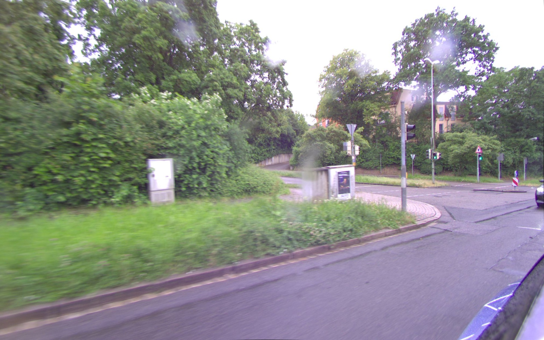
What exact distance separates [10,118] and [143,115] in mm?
3295

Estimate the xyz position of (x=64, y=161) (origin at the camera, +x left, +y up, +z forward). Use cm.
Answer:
(540, 14, 743)

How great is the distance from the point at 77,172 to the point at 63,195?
72cm

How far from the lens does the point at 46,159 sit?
730cm

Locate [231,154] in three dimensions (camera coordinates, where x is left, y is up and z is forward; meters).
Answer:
(1.61, 0.52, 12.25)

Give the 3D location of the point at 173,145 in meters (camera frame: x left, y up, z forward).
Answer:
(3.15, 0.67, 9.37)

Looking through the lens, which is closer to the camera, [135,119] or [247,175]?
[135,119]

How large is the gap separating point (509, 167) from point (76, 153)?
51.3 meters

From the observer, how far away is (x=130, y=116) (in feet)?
30.6

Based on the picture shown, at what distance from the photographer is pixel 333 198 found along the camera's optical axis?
745cm

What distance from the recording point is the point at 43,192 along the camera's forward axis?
7.28m

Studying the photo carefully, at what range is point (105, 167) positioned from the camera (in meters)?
8.07

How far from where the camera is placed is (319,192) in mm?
7919

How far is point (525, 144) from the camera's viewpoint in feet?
131

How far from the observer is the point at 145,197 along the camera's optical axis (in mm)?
9247

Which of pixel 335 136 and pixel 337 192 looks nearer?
pixel 337 192

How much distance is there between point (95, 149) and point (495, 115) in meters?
53.9

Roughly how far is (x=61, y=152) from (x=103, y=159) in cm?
99

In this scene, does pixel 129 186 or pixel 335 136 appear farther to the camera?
pixel 335 136

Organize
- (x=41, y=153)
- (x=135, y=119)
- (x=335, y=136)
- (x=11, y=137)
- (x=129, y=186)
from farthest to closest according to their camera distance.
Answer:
1. (x=335, y=136)
2. (x=135, y=119)
3. (x=129, y=186)
4. (x=41, y=153)
5. (x=11, y=137)

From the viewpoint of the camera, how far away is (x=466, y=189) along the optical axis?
802 inches

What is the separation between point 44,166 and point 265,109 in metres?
18.5

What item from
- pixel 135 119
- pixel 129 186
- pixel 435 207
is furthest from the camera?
pixel 435 207
